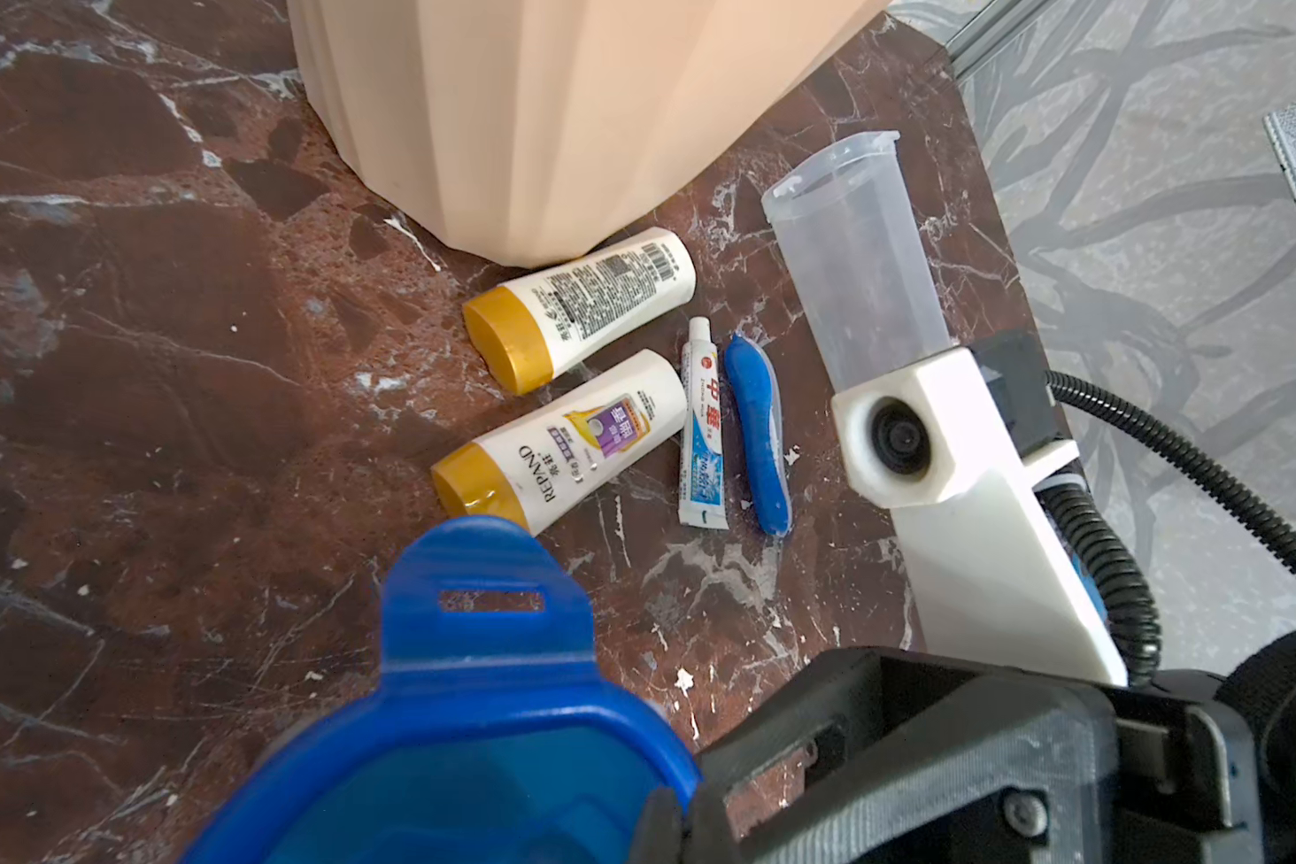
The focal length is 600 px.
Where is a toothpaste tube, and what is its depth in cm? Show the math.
Pixel: (699, 443)
Opposite edges: (692, 318), (703, 526)
Span in pixels = sqrt((703 - 692)^2 + (526 - 318)^2) = 208 px
Real span ≈ 10.5 cm
Distance = focal length * real span / span in pixels = 600 * 10.5 / 208 = 30.3 cm
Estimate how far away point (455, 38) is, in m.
0.162
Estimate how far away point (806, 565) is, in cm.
34.2
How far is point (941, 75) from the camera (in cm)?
63.1
